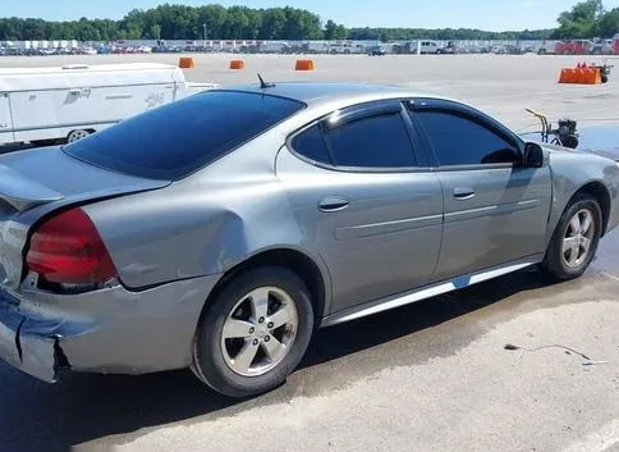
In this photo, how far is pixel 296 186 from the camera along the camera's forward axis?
12.0ft

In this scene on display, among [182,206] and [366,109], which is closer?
[182,206]

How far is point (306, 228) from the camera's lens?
3.64 m

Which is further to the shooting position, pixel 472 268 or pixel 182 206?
pixel 472 268

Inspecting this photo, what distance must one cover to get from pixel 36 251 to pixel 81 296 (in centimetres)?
30

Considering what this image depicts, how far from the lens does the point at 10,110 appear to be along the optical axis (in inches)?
414

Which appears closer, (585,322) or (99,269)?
(99,269)

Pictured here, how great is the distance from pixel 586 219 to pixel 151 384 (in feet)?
11.9

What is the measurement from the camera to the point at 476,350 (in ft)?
14.2

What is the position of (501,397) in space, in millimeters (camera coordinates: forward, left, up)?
(3720, -1022, -910)

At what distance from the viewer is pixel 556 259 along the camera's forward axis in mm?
5331

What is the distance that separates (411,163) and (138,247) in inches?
72.9

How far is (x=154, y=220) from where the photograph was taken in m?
3.17

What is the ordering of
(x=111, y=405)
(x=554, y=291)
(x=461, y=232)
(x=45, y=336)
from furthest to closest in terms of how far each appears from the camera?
(x=554, y=291) > (x=461, y=232) > (x=111, y=405) > (x=45, y=336)

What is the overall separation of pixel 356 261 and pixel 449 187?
2.89 feet

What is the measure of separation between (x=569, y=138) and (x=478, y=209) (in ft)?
14.8

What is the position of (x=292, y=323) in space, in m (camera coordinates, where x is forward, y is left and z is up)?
(3.73, 0.09, -0.52)

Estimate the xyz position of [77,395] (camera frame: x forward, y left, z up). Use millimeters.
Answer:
(3680, 1234, -897)

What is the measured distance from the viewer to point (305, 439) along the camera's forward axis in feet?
10.8

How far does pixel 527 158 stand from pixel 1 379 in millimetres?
3639

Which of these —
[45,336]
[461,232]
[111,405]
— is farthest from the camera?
[461,232]

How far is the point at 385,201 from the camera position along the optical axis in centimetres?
398

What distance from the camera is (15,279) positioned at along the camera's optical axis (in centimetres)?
321
